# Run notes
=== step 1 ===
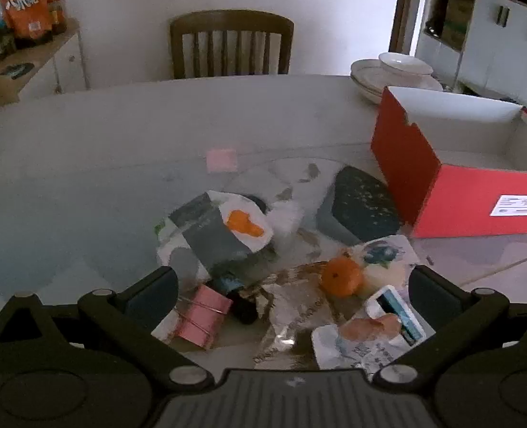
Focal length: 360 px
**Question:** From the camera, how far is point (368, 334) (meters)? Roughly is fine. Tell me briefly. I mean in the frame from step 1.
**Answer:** Close to 0.30 m.

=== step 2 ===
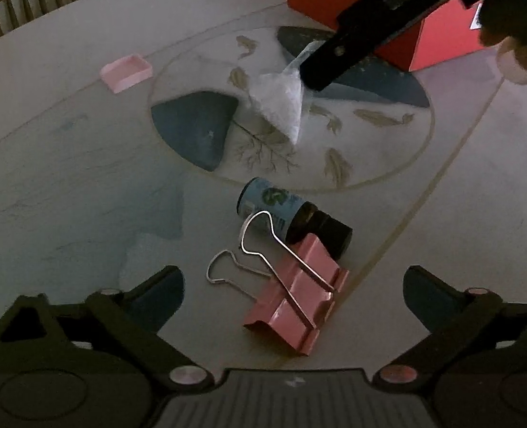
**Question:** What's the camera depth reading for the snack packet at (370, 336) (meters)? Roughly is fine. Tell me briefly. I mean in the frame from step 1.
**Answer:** Approximately 0.30 m.

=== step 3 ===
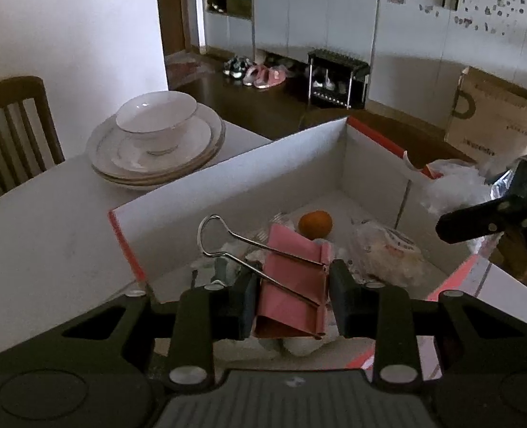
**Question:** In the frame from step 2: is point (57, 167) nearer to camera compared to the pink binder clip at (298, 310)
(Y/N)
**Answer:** N.

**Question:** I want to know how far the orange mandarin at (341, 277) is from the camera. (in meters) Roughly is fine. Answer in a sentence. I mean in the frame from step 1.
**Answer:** Its depth is about 0.34 m.

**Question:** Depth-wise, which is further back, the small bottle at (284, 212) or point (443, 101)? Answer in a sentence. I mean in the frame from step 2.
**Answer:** That would be point (443, 101).

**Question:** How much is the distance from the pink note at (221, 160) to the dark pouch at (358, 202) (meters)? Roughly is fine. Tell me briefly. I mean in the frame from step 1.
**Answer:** Estimated: 0.21 m.

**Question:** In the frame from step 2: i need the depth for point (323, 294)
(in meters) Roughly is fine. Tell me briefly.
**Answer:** Around 0.18 m.

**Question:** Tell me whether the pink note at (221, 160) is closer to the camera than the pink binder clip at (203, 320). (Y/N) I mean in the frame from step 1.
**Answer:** N.

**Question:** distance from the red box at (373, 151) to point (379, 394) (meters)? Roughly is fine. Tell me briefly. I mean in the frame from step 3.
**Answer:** ~0.36 m

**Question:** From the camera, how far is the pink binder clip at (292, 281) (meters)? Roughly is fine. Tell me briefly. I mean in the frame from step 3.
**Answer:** Close to 0.14 m.

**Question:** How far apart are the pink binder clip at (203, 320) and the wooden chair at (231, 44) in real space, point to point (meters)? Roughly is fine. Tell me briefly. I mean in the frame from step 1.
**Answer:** Roughly 1.38 m.

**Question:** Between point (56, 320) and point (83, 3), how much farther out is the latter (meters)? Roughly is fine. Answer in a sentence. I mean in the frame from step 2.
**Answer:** It's 0.38 m deeper.

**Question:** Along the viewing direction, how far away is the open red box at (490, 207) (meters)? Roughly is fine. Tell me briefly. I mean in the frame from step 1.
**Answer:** Looks like 0.38 m.

